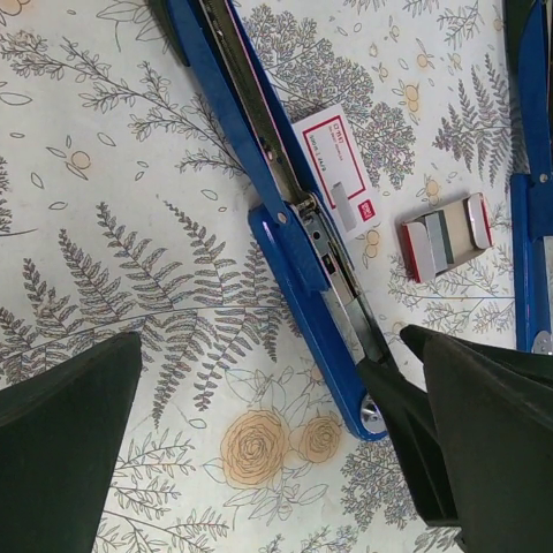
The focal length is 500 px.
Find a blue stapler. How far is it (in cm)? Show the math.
Location: (296, 235)
Opposite edges: (250, 226), (320, 194)
Size in pixels = sqrt((320 - 250)^2 + (226 - 194)^2) = 77 px
Actual size: about 3.7 cm
Distance from the camera = focal length * actual size / size in pixels = 500 * 3.7 / 77 = 24.0 cm
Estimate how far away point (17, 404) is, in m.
0.09
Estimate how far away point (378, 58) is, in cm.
29.0
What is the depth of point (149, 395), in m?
0.22
